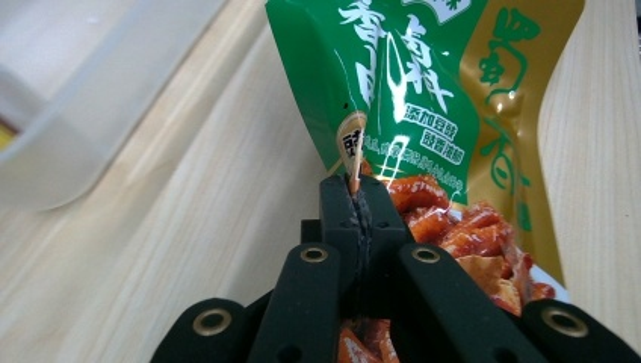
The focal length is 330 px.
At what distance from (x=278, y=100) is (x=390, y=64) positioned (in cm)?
8.3

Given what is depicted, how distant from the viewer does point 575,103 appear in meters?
0.189

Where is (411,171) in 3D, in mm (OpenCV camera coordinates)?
(32, -3, 113)

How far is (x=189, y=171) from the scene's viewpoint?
0.515 ft

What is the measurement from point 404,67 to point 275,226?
8.5 centimetres

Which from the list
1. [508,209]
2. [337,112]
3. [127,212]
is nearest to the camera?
[337,112]

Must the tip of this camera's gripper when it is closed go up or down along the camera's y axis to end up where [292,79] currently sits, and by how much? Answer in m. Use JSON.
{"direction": "up", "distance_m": 0.039}

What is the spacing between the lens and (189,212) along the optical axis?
149 millimetres

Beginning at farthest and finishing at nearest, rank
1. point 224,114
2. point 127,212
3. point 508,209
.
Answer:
1. point 224,114
2. point 127,212
3. point 508,209

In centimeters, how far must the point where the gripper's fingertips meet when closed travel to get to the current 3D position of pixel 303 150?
6.0

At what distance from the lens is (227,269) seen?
139 millimetres

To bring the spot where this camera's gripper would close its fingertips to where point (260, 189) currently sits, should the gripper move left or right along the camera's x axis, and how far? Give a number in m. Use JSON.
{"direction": "left", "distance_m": 0.038}

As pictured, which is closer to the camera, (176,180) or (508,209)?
(508,209)

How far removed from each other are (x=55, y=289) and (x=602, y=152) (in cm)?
27.2

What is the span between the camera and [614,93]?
0.636 ft

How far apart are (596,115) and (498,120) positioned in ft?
0.313

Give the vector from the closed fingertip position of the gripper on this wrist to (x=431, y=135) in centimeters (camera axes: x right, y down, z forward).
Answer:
(2.9, -2.3, 0.2)

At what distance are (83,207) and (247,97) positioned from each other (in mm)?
93

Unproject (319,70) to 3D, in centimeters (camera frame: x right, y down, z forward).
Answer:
(0.0, -3.3, 9.8)

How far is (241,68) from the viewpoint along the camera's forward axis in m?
0.185

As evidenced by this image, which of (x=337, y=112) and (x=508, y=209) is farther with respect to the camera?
(x=508, y=209)

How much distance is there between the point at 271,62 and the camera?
18.8 cm

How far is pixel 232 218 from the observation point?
14.9 cm

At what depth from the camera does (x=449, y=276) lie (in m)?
0.064

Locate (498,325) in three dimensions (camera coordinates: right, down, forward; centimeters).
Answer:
(2.9, 2.3, 5.2)

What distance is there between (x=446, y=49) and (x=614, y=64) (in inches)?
6.20

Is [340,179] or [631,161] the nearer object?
[340,179]
